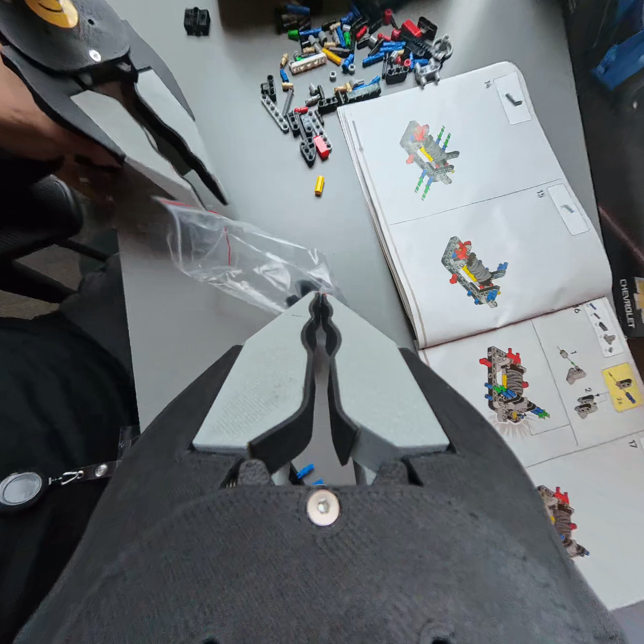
**Question:** I need to know: is the spot at pixel (130,63) nearer the camera than the spot at pixel (595,186) is? Yes or no?
**Answer:** Yes

**Question:** At what distance from the camera does the spot at pixel (522,126) appear (cm)? Just the number.
**Answer:** 28.1

**Question:** Is the spot at pixel (599,269) less than 10 cm from the camera? Yes or no?
**Answer:** No

**Question:** Can you tell if the spot at pixel (346,391) is more than 18 cm away from the camera? Yes or no?
**Answer:** No

**Question:** What distance is there between the spot at pixel (522,126) and the spot at pixel (595,186) (cm)? Just the number.
**Answer:** 9.6

